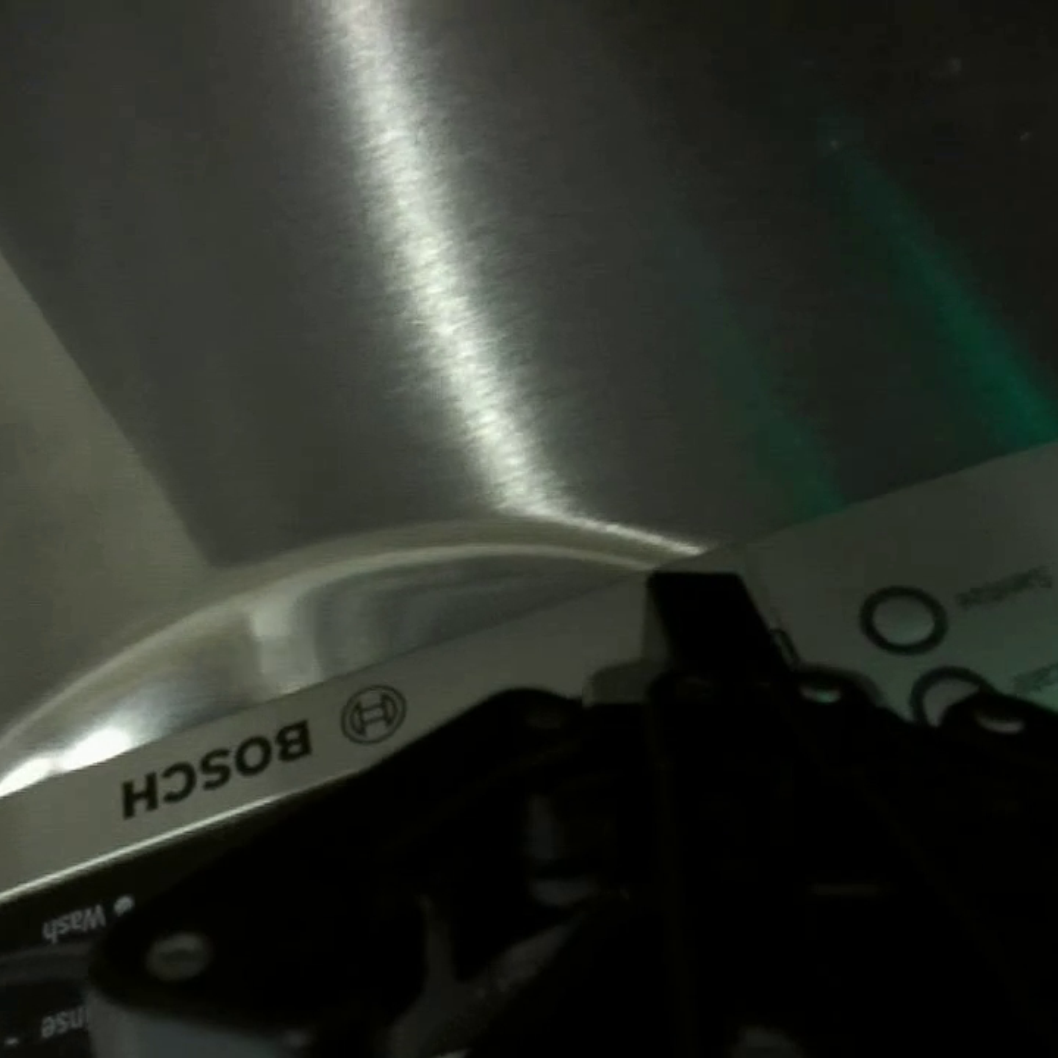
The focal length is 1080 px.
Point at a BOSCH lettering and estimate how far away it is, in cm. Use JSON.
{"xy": [165, 788], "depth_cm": 18.4}
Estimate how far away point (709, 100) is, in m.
0.34
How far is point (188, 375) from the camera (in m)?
0.30
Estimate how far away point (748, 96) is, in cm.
33.1
